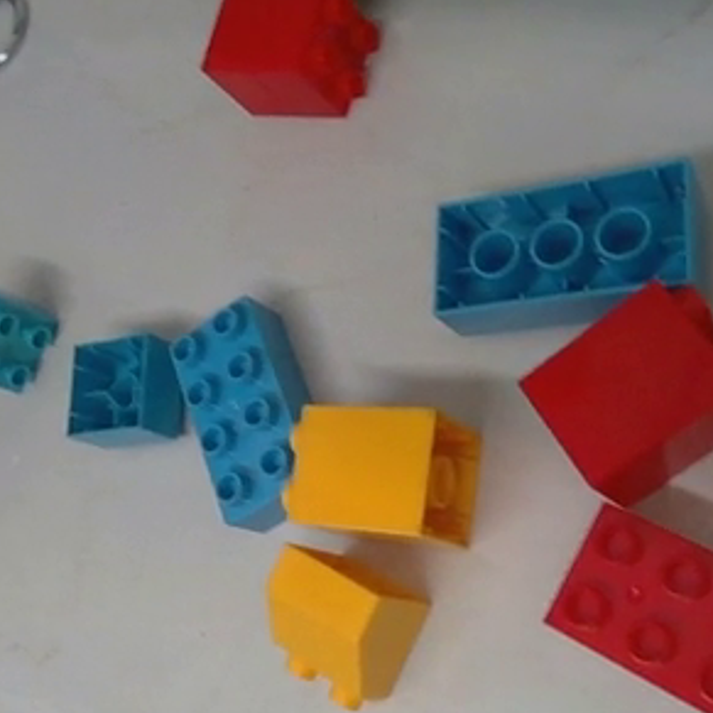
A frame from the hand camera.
Would panning the wrist camera slightly left bring the blue brick at column 236, row 366 nearer the image centre?
(A) yes
(B) no
A
Going from the top of the image toward the bottom, which do you get to later: the blue brick at column 236, row 366 or the small red lego at column 292, row 42?
(A) the blue brick
(B) the small red lego
A
